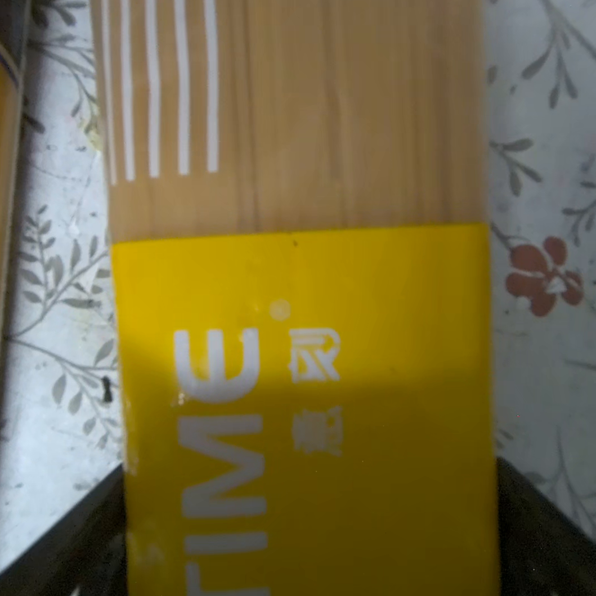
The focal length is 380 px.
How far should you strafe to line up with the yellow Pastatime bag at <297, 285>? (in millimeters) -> left by 2
